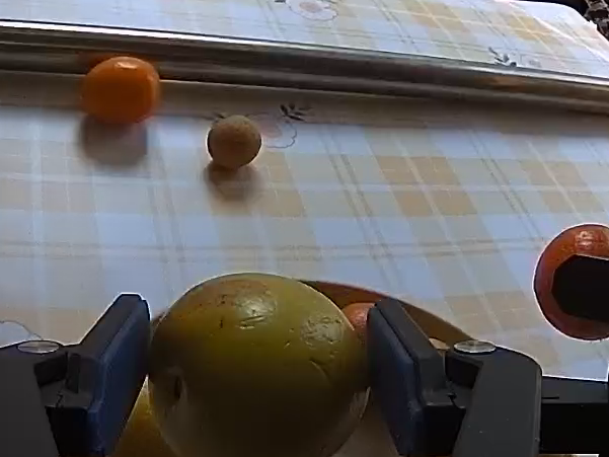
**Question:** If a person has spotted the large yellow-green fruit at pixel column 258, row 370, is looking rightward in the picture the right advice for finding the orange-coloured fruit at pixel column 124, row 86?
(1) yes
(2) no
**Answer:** 2

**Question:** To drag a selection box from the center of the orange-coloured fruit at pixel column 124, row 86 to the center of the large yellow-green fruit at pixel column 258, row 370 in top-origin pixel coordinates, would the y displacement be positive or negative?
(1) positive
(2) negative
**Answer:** 1

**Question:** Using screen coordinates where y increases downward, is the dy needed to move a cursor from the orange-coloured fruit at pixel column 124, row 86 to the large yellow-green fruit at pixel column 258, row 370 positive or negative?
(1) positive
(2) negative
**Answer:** 1

